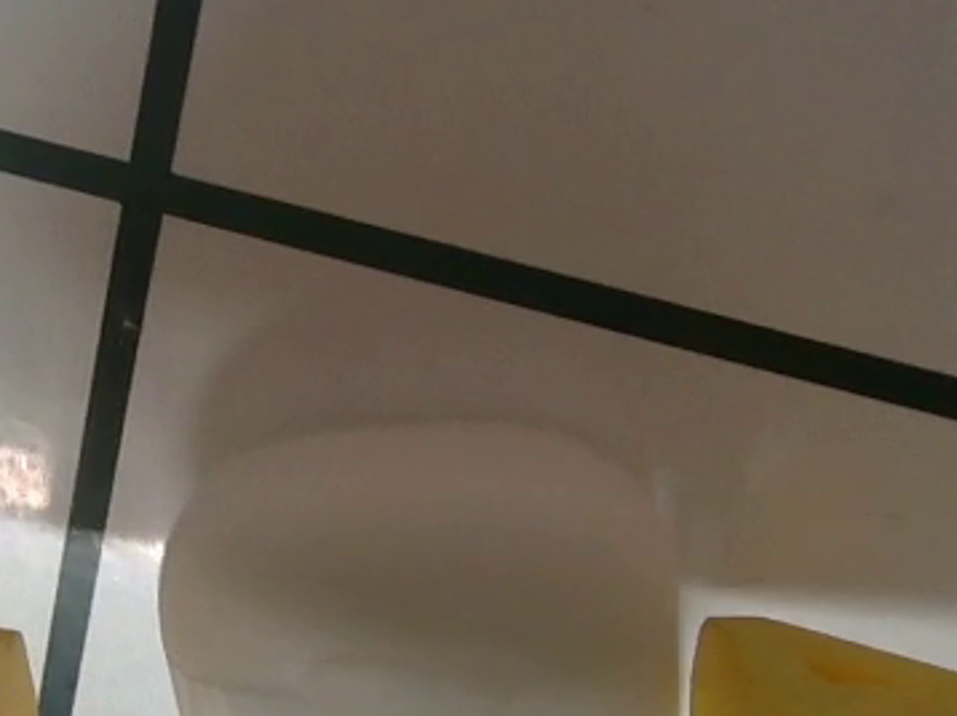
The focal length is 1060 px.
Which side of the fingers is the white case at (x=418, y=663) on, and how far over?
6 mm to the right.
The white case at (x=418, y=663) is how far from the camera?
98 mm.
